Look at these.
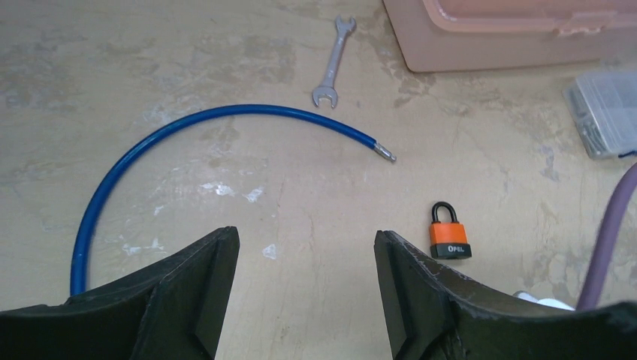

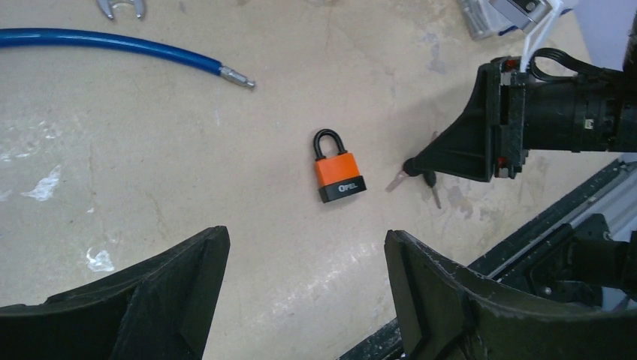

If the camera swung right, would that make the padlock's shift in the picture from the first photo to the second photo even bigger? yes
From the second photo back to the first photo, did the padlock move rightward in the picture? yes
